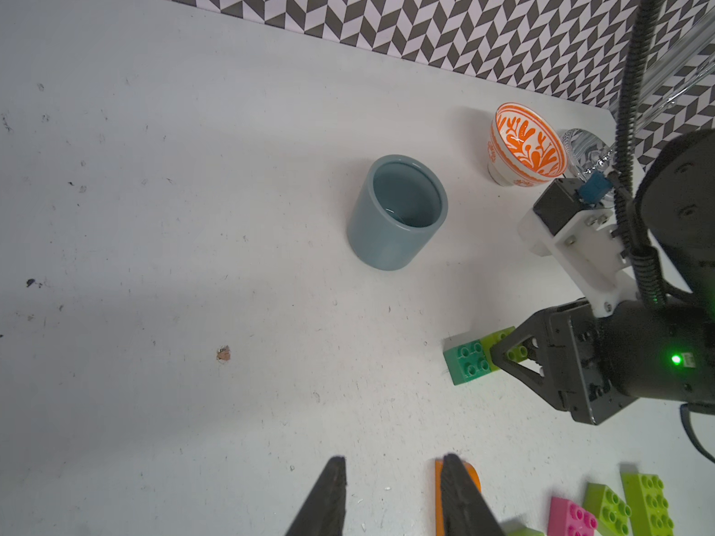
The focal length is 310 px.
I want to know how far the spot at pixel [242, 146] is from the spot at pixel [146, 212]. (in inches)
4.3 inches

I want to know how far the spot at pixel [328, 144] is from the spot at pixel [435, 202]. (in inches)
6.1 inches

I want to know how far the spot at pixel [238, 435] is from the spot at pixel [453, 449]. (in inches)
7.0 inches

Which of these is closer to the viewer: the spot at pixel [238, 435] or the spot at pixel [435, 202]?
the spot at pixel [238, 435]

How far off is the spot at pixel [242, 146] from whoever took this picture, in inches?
13.0 inches

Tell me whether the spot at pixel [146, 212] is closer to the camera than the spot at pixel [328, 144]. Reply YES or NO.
YES

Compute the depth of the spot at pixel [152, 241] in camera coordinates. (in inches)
10.4 inches

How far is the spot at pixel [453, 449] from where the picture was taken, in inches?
10.1 inches

